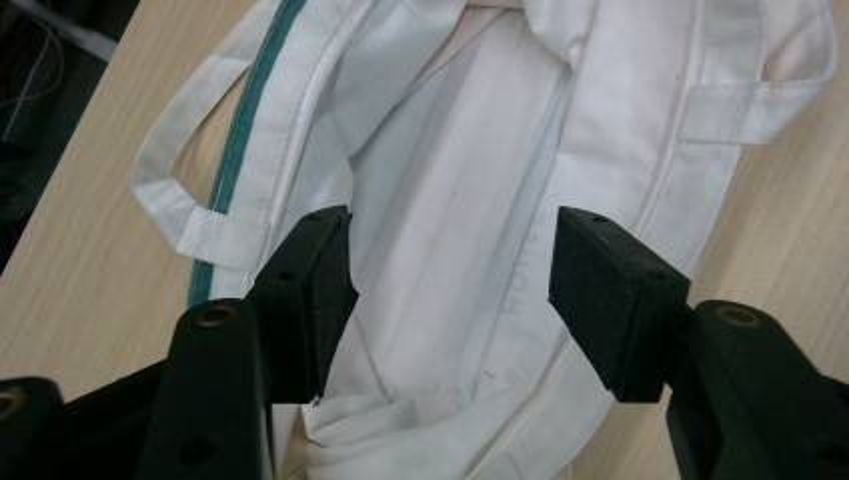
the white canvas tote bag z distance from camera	26 cm
